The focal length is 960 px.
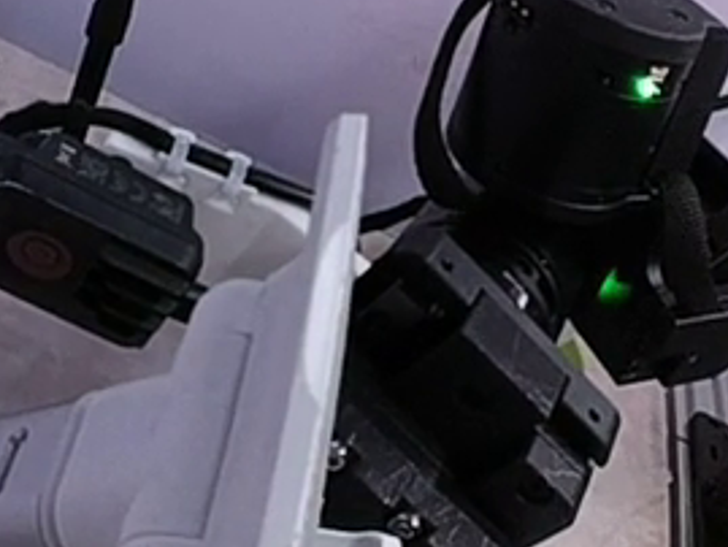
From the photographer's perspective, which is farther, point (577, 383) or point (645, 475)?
point (645, 475)

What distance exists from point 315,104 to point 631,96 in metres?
0.545

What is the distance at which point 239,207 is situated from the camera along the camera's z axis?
0.215 metres

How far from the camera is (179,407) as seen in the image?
0.090 m

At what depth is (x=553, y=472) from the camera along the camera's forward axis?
0.190 meters

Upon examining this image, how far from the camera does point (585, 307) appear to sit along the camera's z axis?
0.938 feet

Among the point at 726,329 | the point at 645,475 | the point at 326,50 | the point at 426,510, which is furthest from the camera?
the point at 326,50

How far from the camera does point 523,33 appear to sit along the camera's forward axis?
23.6 centimetres

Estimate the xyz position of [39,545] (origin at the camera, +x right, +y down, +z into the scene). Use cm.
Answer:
(-3.4, 3.0, 9.5)

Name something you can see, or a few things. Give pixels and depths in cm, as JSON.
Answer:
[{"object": "phone stand", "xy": [255, 461], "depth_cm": 7.8}]

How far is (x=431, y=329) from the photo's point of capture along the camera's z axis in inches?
7.80

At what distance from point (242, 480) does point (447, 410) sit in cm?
12.0

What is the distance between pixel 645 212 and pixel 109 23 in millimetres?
346

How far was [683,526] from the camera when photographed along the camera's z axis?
23.10 inches

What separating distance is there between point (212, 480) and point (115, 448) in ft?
0.052

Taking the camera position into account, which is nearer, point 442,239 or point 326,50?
point 442,239

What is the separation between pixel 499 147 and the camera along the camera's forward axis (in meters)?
0.253

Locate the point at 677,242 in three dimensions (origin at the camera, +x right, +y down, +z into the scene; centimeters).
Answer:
(8.9, -0.8, 26.3)
